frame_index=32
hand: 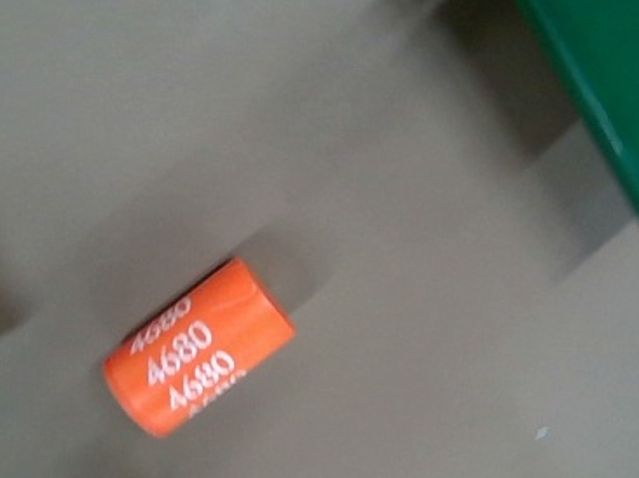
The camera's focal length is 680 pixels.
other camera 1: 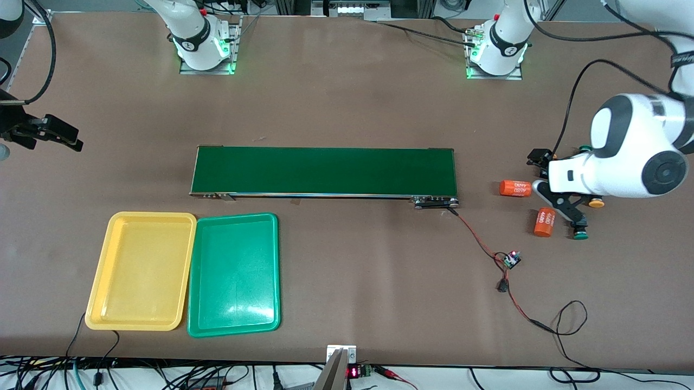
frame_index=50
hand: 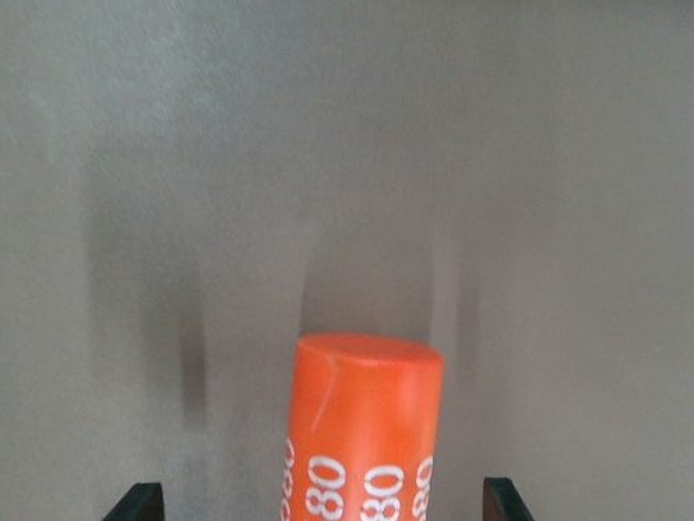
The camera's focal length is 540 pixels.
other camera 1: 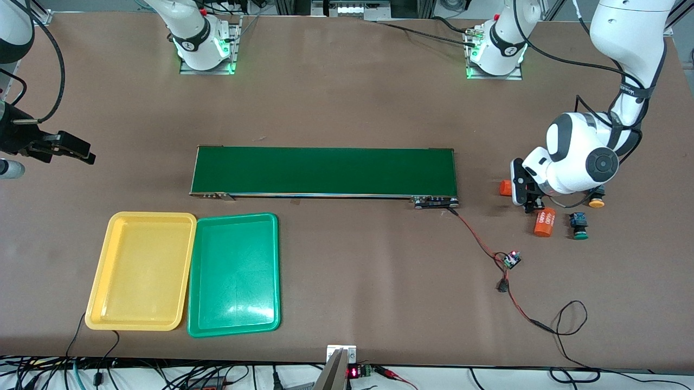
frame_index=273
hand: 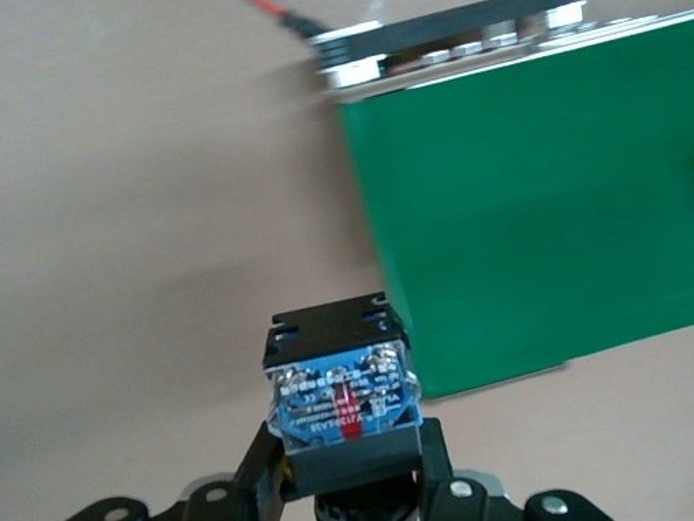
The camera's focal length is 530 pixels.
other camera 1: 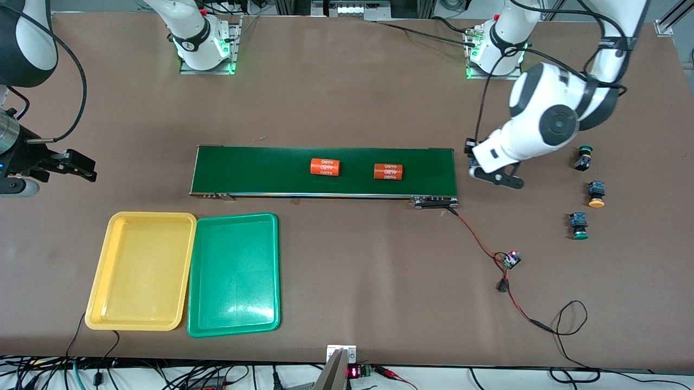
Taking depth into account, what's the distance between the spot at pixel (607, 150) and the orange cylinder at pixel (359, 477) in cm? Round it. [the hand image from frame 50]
The spot at pixel (607, 150) and the orange cylinder at pixel (359, 477) are 15 cm apart.

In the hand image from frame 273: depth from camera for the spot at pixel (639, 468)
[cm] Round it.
Measured from the camera, the spot at pixel (639, 468) is 39 cm away.

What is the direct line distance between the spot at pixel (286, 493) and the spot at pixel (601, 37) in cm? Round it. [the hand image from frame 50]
Straight-line distance, the spot at pixel (286, 493) to the spot at pixel (601, 37): 19 cm.

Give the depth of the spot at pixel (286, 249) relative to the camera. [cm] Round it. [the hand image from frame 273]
The range from the camera to the spot at pixel (286, 249) is 30 cm.

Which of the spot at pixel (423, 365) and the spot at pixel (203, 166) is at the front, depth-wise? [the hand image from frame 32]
Of the spot at pixel (423, 365) and the spot at pixel (203, 166), nearest the camera position is the spot at pixel (203, 166).

